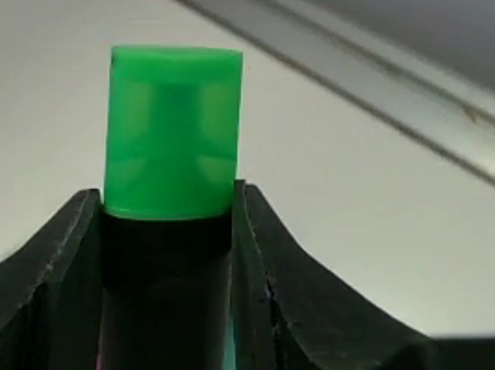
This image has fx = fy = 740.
grip width for the green cap (cm) = 2.3
